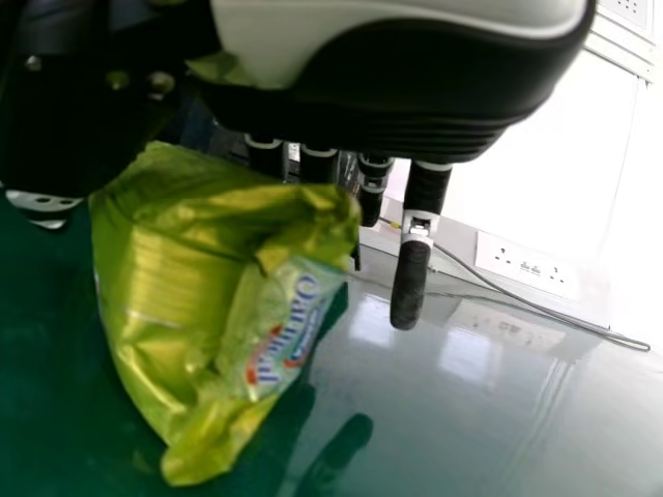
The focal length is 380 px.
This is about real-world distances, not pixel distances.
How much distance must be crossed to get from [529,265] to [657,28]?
77.0 centimetres

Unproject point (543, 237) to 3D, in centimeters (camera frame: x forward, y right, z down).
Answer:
(73.0, 41.6, 2.8)

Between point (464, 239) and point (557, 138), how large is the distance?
35.0 cm

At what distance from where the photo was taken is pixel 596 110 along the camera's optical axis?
75.1 centimetres

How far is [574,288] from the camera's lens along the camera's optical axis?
623mm

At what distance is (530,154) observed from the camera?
0.748 metres

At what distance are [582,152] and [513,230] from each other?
272mm

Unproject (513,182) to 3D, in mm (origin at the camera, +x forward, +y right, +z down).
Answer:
(741, 351, -87)

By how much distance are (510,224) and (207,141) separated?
0.647 m

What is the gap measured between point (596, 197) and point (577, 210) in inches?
2.74

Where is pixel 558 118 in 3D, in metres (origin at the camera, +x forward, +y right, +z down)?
(0.750, 0.481, -0.238)

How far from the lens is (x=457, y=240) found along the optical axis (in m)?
0.661

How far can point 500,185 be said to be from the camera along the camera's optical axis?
0.739 metres

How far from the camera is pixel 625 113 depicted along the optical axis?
754 mm

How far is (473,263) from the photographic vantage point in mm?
622

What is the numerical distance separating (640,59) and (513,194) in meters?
0.547

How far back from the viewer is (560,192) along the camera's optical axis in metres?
0.747

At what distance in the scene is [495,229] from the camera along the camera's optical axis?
72.9 cm
